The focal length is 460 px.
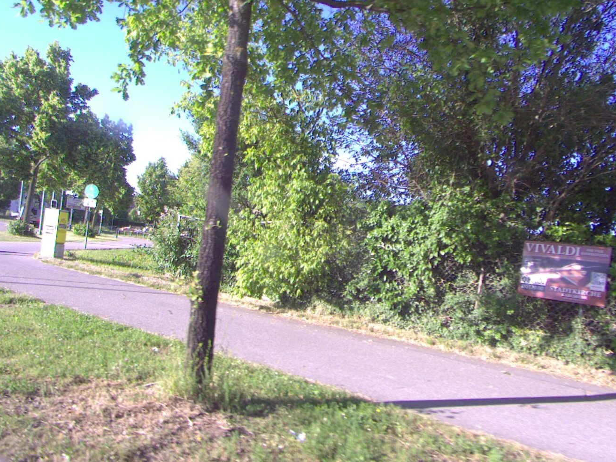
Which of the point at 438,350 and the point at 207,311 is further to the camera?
the point at 438,350

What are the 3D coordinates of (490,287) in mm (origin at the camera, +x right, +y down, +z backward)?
(3028, 900, -7515)

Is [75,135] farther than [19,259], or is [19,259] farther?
[75,135]

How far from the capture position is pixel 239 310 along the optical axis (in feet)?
29.3

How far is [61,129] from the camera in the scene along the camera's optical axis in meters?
25.0

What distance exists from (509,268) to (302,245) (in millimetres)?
3534

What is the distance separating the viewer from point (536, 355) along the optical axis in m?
6.82

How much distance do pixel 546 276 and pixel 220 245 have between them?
5.47 meters

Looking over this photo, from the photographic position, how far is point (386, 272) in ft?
27.8

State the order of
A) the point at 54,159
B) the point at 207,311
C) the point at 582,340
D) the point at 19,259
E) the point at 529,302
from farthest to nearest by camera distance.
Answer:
the point at 54,159, the point at 19,259, the point at 529,302, the point at 582,340, the point at 207,311

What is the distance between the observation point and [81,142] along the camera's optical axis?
81.3 ft

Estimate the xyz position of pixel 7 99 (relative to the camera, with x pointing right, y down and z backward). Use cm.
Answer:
(-1468, -615, -2362)

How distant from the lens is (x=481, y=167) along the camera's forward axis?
8191 mm

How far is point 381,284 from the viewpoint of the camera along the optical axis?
8219 mm

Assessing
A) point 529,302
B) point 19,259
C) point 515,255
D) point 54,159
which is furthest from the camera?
point 54,159

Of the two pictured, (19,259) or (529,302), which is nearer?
(529,302)

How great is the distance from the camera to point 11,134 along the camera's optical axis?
81.0 feet

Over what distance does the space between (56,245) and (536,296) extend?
13.5m

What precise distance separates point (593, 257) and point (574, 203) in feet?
3.82

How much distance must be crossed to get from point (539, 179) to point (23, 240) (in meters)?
24.0

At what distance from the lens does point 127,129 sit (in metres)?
36.8

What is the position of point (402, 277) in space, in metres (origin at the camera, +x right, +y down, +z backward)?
(1.67, 0.78, -8.06)

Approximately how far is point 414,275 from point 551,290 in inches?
84.7
